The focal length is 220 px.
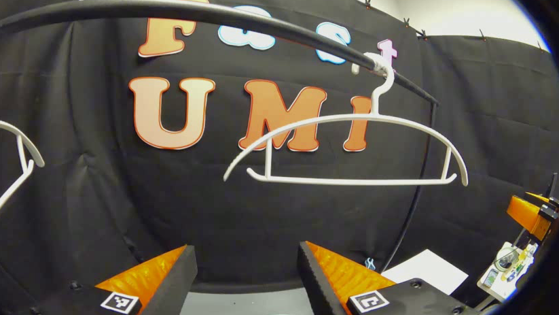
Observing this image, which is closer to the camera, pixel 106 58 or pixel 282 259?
pixel 106 58

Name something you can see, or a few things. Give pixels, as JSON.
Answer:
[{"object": "black rail", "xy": [166, 12]}, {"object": "bare white hanger", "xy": [348, 148]}, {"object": "white table", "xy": [426, 267]}]

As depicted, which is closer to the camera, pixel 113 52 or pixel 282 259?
pixel 113 52

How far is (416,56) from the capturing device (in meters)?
0.959

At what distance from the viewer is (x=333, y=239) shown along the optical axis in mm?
1141

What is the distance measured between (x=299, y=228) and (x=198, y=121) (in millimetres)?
766

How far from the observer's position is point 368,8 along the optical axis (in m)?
0.855

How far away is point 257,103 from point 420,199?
4.023 feet

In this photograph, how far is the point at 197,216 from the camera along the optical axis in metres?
0.879

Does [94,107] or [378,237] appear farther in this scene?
[378,237]

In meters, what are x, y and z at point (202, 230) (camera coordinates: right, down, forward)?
(-0.345, 0.390, 0.914)

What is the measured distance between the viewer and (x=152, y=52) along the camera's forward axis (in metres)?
0.594

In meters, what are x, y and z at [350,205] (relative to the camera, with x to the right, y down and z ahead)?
(0.385, 0.289, 1.091)

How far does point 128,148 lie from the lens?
2.301 ft

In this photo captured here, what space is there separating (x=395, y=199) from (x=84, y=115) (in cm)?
158.2

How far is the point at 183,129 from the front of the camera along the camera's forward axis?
71.7cm

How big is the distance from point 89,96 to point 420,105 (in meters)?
1.586

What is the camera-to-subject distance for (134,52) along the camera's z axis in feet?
1.879
